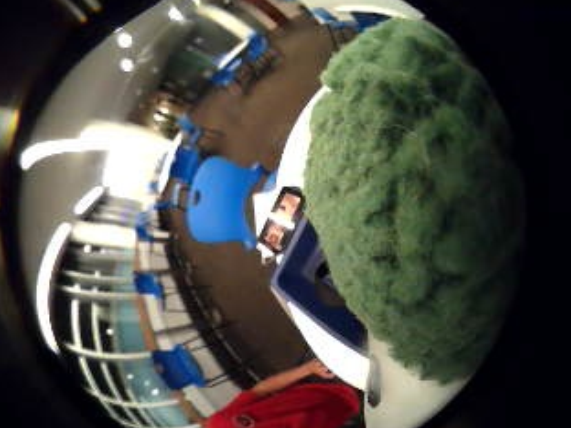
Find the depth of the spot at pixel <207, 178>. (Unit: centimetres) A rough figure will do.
Looks like 64 cm.
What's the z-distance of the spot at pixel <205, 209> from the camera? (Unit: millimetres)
Close to 611 mm.
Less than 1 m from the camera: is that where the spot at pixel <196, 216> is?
yes
